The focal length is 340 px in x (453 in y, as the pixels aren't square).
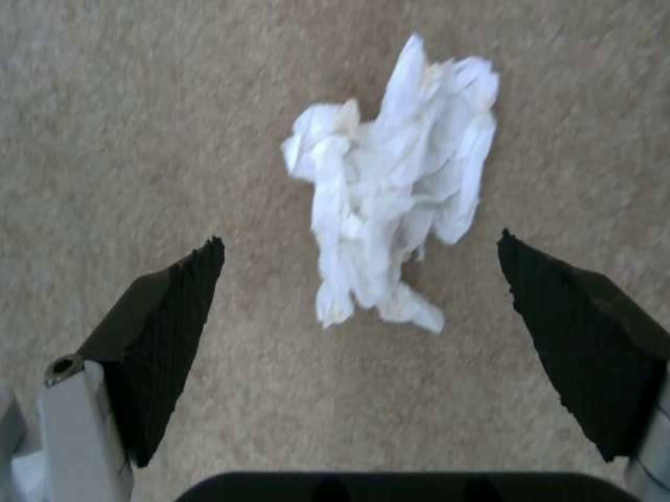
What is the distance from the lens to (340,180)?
142 millimetres

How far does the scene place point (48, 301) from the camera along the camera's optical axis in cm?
21.0

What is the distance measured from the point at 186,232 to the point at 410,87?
13.2 centimetres

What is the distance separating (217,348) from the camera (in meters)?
0.190

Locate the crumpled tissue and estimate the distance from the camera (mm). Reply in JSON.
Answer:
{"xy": [391, 180], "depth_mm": 136}

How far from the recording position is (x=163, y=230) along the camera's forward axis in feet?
0.627

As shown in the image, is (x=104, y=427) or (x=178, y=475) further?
(x=178, y=475)

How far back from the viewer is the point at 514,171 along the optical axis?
14.6 centimetres

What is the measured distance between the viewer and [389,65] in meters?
0.157

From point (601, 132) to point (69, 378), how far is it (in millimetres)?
183

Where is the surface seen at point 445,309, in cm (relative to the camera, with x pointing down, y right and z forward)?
(2.1, 5.1, 15.8)

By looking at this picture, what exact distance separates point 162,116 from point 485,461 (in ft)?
0.697

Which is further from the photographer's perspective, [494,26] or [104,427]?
[494,26]

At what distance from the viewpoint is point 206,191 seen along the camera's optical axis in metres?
0.184

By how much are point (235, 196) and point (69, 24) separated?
12.0cm

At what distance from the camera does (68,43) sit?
190 millimetres

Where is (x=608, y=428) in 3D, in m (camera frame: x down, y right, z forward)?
(0.030, 0.062, 0.076)

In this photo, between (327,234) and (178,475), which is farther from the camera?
(178,475)
